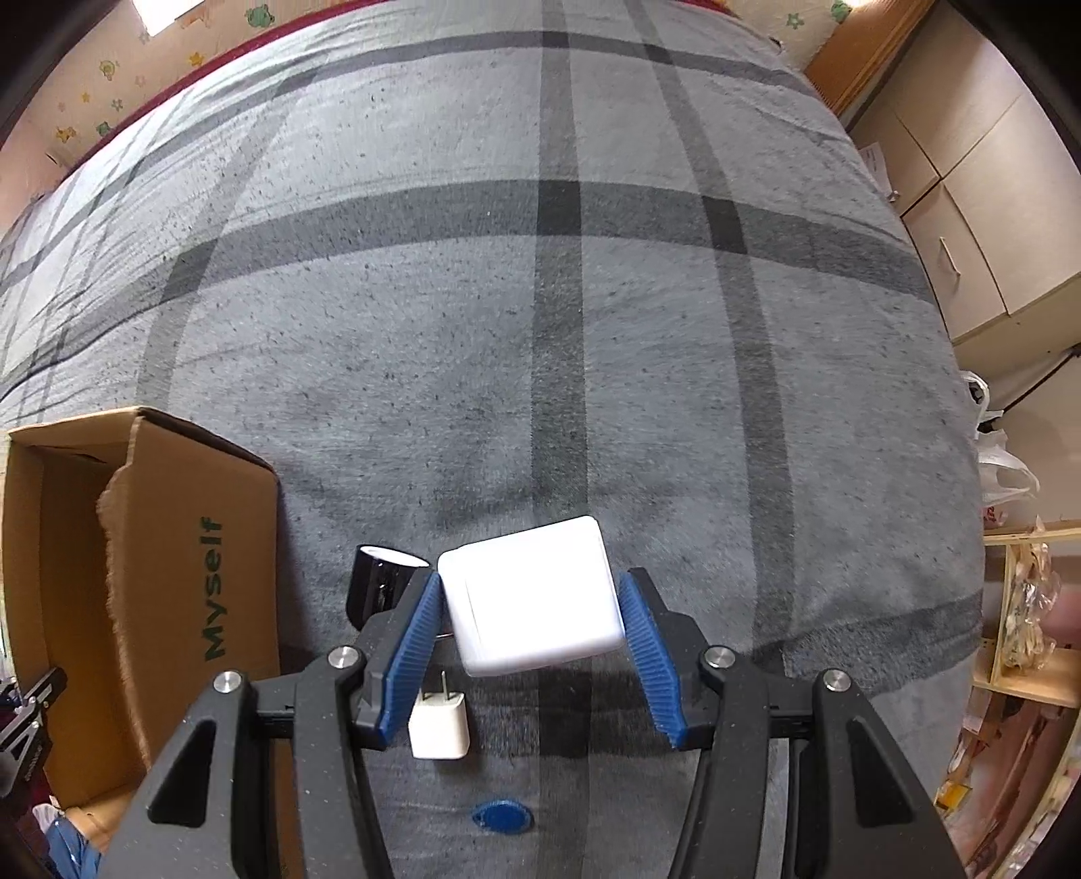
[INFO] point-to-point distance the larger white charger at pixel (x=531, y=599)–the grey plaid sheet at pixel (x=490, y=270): 193 mm.
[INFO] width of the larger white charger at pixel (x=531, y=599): 49 mm.
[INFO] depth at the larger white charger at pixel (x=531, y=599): 115 mm.
